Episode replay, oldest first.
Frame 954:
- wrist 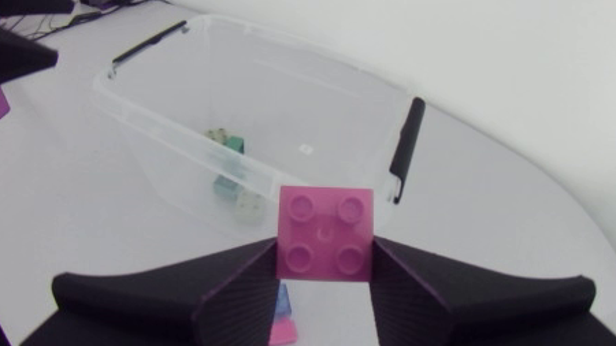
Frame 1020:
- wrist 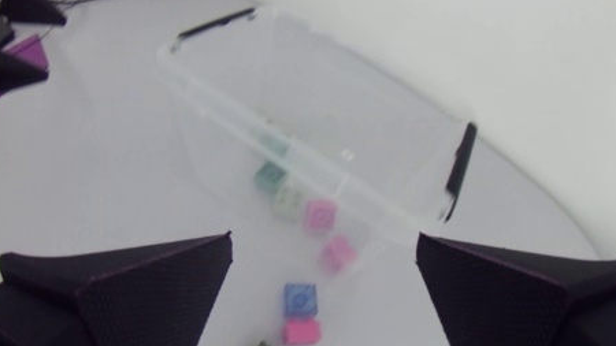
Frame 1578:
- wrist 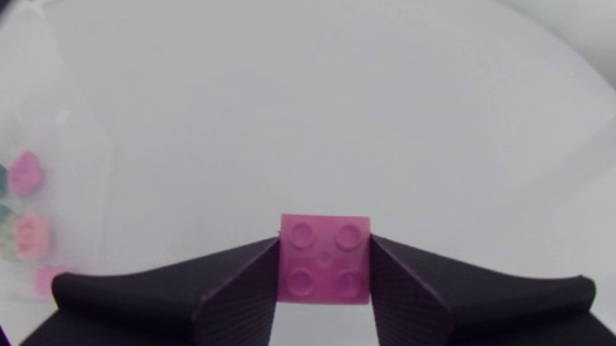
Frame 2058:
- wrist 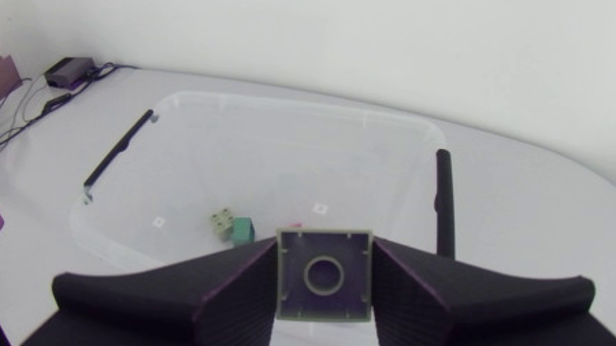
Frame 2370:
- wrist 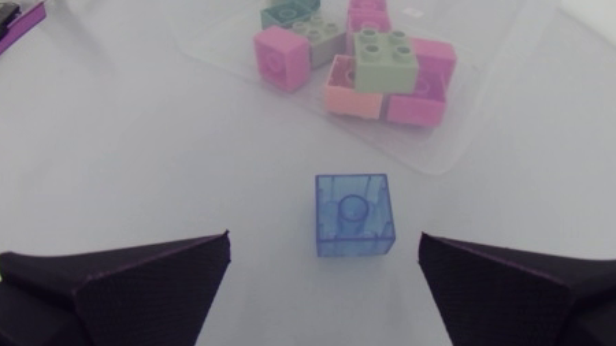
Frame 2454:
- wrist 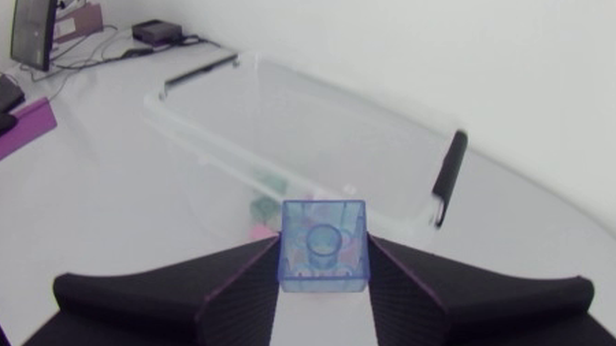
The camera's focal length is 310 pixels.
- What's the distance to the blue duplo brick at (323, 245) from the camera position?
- 0.102 m
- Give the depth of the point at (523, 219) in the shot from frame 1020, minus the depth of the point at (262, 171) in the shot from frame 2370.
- 0.285 m
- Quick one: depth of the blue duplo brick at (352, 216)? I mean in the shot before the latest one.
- 0.125 m
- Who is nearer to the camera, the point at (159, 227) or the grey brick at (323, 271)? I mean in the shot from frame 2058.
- the grey brick at (323, 271)
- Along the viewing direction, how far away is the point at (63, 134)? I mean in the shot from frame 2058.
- 0.588 m
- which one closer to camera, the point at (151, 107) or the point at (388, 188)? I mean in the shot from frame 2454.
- the point at (151, 107)
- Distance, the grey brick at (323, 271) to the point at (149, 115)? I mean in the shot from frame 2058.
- 0.262 m
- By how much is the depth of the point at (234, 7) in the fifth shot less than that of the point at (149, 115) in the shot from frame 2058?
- 0.128 m
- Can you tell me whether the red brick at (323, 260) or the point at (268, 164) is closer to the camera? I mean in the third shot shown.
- the red brick at (323, 260)
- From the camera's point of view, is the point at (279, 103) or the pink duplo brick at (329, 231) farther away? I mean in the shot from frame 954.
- the point at (279, 103)
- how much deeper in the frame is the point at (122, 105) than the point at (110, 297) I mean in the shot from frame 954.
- 0.177 m
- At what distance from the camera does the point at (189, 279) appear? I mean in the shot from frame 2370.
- 0.075 m
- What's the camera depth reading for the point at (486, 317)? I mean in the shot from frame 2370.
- 0.060 m
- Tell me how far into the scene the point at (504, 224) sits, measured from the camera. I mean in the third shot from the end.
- 0.373 m
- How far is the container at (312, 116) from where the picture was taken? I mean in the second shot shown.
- 0.407 m
